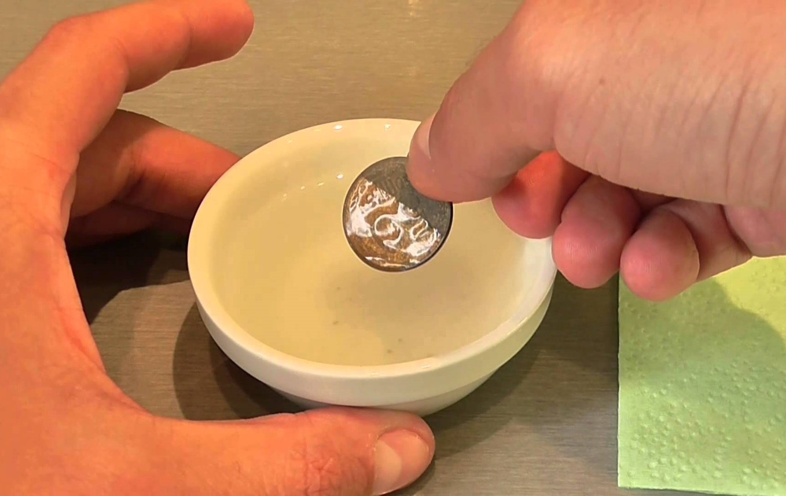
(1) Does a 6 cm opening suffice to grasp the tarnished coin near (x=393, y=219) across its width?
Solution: yes
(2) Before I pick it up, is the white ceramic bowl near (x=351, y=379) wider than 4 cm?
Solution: yes
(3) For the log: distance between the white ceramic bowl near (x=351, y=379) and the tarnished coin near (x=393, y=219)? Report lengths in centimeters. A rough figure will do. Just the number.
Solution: 6
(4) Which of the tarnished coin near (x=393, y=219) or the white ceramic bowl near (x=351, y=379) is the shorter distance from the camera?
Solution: white ceramic bowl
